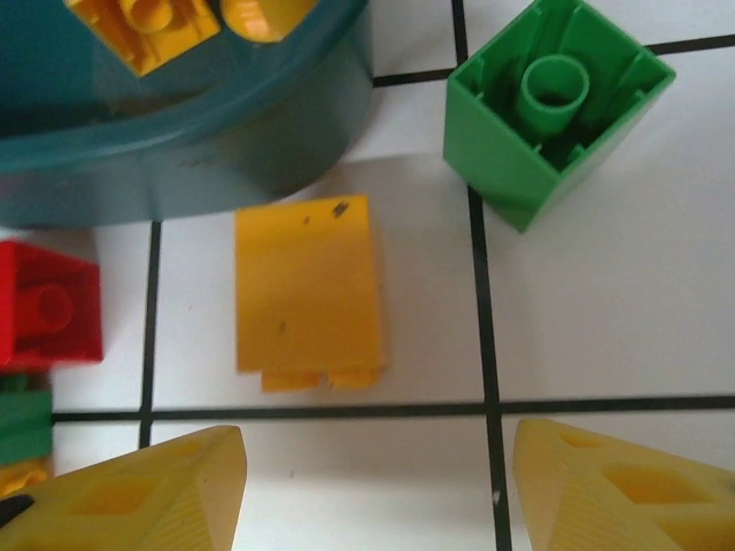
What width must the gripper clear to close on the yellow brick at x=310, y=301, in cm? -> 3.2 cm
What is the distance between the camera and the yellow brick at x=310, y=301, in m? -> 0.100 m
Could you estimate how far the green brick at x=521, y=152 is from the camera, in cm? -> 8.9 cm
